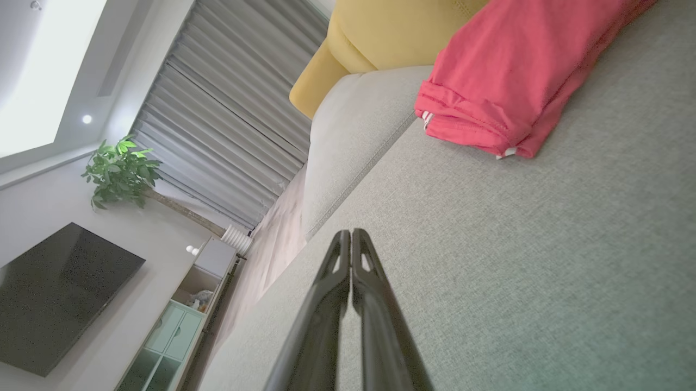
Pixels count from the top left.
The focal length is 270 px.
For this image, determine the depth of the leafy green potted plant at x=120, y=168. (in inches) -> 107.6in
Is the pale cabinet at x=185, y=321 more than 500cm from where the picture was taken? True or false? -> false
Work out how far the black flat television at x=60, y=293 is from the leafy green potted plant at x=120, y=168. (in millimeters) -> 1399mm
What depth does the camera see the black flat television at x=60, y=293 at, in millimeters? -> 1881mm
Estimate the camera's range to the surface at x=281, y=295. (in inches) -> 16.8in
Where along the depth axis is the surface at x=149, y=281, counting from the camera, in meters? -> 2.501m
